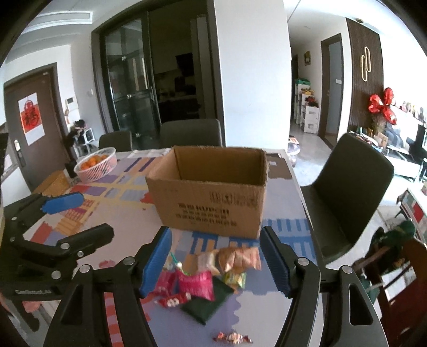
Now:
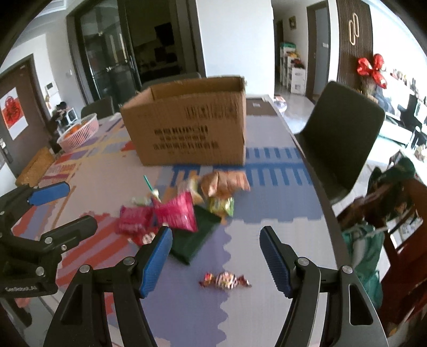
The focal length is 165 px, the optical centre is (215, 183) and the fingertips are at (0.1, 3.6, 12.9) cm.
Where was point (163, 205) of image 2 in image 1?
[187, 279]
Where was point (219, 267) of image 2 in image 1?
[229, 328]
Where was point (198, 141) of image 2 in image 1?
[219, 218]
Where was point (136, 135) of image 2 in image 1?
[160, 202]
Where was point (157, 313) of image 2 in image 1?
out of view
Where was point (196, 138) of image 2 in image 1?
[218, 216]
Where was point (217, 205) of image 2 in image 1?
[231, 278]
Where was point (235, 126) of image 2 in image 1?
[254, 212]
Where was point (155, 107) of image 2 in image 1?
[181, 186]
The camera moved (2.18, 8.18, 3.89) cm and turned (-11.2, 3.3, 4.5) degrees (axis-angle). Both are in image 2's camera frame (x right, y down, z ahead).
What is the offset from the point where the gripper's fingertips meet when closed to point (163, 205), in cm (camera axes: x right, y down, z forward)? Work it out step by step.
In image 1: (187, 279)
Lens distortion: too large to triangulate
Depth by eye: about 21.6 cm
Right of the camera: about -7.2 cm
Down from the camera: about 3.0 cm
Offset = (right, down, depth) - fingertips = (-7.2, 3.0, 21.6) - (0.1, 3.6, 12.9) = (-7.3, -0.6, 8.7) cm
Would the fingertips close on that exact spot? no
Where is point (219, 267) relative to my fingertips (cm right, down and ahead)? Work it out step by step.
In image 1: (229, 328)
Lens distortion: too large to triangulate
Depth by eye: about 19.6 cm
Right of the camera: about 0.4 cm
Down from the camera: about 11.0 cm
Offset = (right, down, depth) - fingertips = (0.4, 11.0, 19.6) - (0.1, 3.6, 12.9) = (0.3, 7.4, 6.7) cm
Would the fingertips close on that exact spot? no
